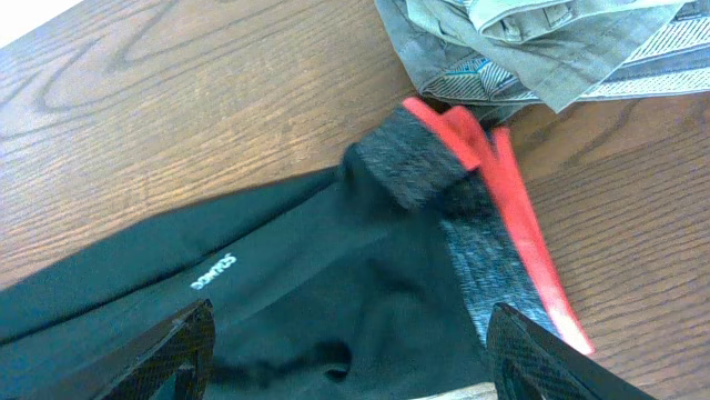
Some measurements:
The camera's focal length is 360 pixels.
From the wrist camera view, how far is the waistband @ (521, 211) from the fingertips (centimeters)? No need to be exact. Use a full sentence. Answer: The distance separating the waistband @ (521, 211) from the fingertips is 15 centimeters.
